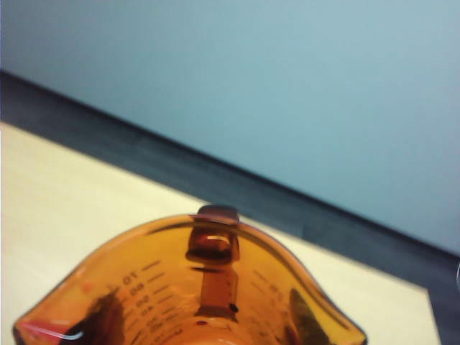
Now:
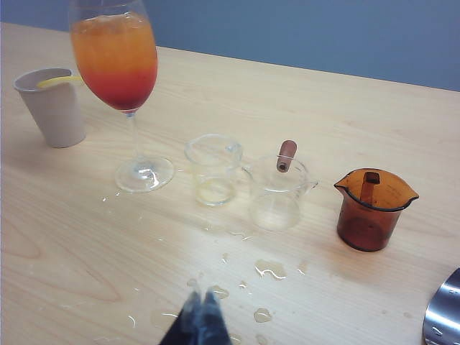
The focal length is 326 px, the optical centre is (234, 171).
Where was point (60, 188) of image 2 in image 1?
out of view
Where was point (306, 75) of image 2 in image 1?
[165, 204]
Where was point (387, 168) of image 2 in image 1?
out of view
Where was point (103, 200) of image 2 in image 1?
out of view
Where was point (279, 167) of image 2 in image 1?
out of view
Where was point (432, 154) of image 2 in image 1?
out of view
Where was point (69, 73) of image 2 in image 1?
out of view
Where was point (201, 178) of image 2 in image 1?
out of view
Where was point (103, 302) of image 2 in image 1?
out of view
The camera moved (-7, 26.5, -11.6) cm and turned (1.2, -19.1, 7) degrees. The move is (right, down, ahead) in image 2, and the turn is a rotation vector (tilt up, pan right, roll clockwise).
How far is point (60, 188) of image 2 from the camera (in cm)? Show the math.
Same point in image 1: out of view, so can't triangulate
Depth by eye ≈ 39.7 cm
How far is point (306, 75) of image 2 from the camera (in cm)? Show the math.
Same point in image 1: (165, 204)
Lens distortion: small
With the camera's turn undone = (165, 204) rotated by (-1.2, 19.1, -7) degrees = (280, 212)
Parallax in y = 212 - 75 = 137 px
Pixels from centre = 212 - 171 = 41 px
Depth = (focal length × move down - pixels from centre × move ahead) / parallax = (326 × 26.5 - 41 × (-11.6)) / 137 = (8639 - (-475.6)) / 137 = 9114.6 / 137 = 66.5 cm
